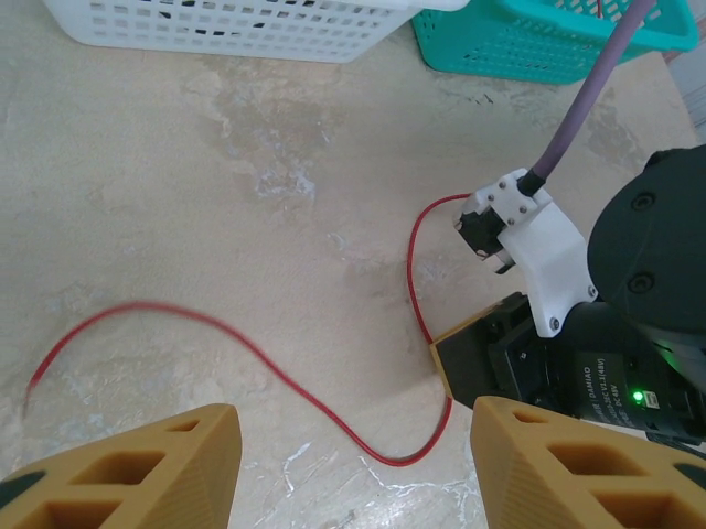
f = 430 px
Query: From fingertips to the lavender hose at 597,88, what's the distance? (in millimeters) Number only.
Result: 150
